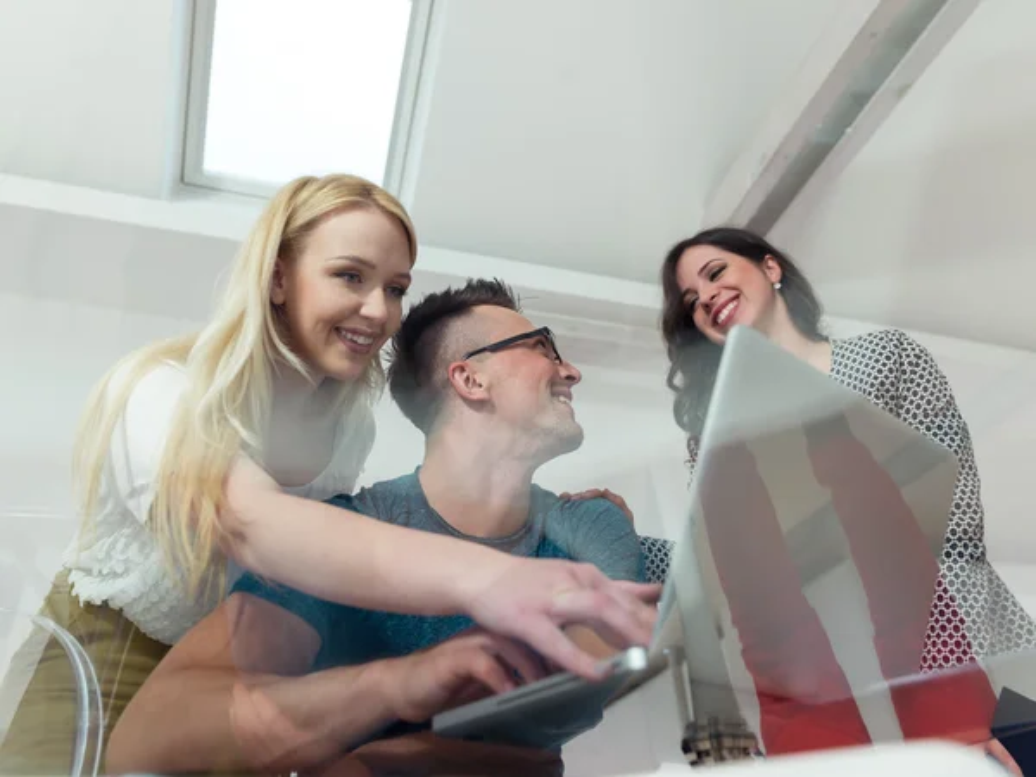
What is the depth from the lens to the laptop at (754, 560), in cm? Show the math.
Edges: (751, 329), (441, 735)
True span across the view ≈ 27.1 cm
Span in the image = √((751 - 441)² + (735 - 329)²) = 511 px
Focal length ≈ 940 px
Depth = focal length × true span / span in the image = 940 × 27.1 / 511 = 49.9 cm
